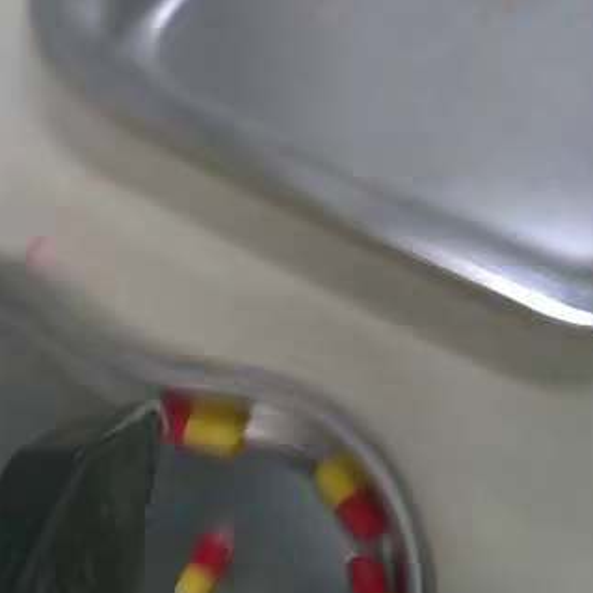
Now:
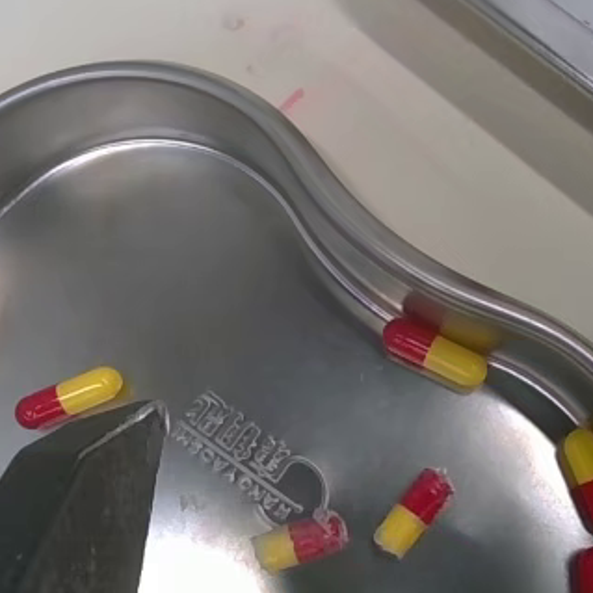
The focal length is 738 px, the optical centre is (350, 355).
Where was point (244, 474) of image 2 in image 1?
hidden
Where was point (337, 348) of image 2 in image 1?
hidden
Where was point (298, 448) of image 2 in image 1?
hidden
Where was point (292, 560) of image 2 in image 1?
out of view
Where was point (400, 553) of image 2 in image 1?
out of view
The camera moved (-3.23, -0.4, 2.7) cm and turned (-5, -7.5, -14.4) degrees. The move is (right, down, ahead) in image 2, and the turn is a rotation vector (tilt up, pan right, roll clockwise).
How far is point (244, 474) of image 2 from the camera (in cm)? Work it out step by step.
Same point in image 1: hidden, so can't triangulate
Depth ≈ 15.0 cm
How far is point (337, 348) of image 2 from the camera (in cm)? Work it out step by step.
Same point in image 1: hidden, so can't triangulate
Depth ≈ 15.4 cm
